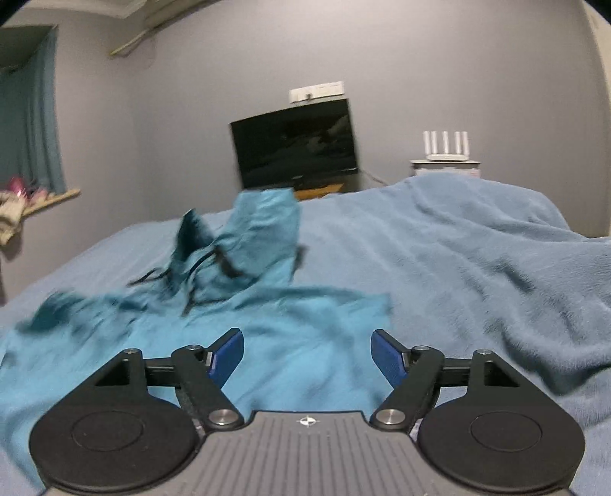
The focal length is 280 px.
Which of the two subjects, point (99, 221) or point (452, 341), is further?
point (99, 221)

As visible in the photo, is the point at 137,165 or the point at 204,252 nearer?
the point at 204,252

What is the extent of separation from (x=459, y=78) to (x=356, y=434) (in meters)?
1.969

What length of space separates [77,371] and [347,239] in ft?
1.712

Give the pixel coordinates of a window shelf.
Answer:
(43, 204)

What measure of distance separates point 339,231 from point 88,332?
0.520 metres

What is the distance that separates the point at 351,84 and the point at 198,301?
169.8 centimetres

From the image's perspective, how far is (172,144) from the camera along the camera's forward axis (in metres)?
1.990

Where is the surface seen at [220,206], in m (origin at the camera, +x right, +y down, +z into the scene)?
(-0.683, -0.470, 2.090)

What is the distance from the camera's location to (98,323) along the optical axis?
0.349 meters

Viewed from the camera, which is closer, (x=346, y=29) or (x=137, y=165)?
(x=346, y=29)

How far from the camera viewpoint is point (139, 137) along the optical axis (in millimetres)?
2032

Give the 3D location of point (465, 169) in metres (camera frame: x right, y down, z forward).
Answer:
(0.909, -0.571, 1.392)

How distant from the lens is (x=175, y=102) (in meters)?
1.839

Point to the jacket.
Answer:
[267, 343]

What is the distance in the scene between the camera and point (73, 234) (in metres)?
1.587

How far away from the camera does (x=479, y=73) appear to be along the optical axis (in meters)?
1.227

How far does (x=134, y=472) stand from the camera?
1.41 inches

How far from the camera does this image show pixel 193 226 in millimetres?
543
